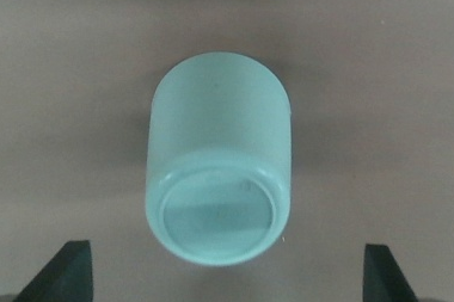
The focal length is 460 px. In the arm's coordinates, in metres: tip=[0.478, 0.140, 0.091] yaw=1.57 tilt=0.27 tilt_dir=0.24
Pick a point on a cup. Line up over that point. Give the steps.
Cup: pixel (221, 158)
Where the gripper would land: (232, 223)
Gap right in the image ~ -0.002 m
Gap up in the image ~ 0.029 m
Image right, in the arm's axes = (cos(yaw), sin(yaw)) = (cos(1.57), sin(1.57)) = (0.001, 1.000)
Image up, in the arm's axes = (-sin(yaw), cos(yaw)) = (-1.000, 0.001)
Move = gap right * image right + gap up * image up = -0.002 * (0.001, 1.000) + 0.029 * (-1.000, 0.001) = (-0.029, -0.002) m
Target = tip + move = (0.478, 0.140) + (-0.029, -0.002) = (0.449, 0.138) m
Length of the move = sqrt((-0.029)**2 + (-0.002)**2) = 0.029 m
Lined up already (within 0.02 m)? 0.029 >= 0.02, so no
